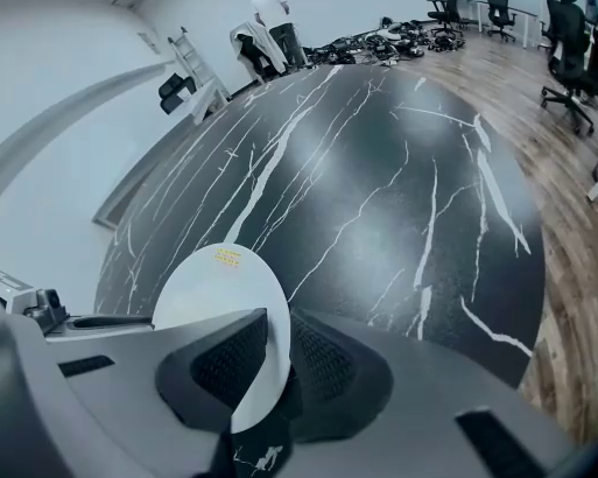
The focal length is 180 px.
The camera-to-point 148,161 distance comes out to 56.3 cm.
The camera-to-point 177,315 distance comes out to 13.5 cm.
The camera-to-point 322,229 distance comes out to 13.3 cm.
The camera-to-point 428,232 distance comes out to 10.4 cm.
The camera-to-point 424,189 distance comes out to 11.5 cm.
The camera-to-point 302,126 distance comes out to 20.3 cm.
